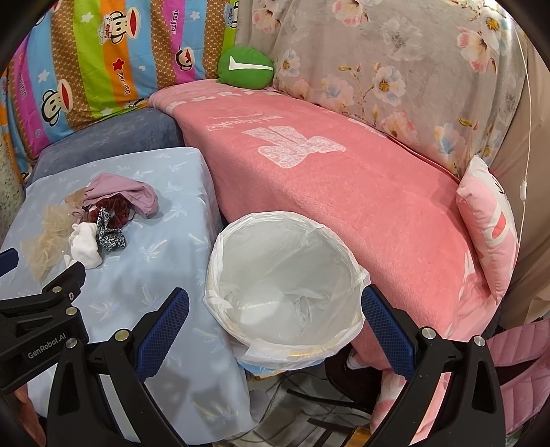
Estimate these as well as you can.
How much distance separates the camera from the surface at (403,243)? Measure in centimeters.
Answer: ~35.3 centimeters
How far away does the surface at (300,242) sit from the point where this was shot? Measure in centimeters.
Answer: ~41.2 centimeters
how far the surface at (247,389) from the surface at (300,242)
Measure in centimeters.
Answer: ~28.0 centimeters
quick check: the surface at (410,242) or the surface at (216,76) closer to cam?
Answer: The surface at (410,242)
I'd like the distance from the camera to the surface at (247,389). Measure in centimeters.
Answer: ~21.9 centimeters
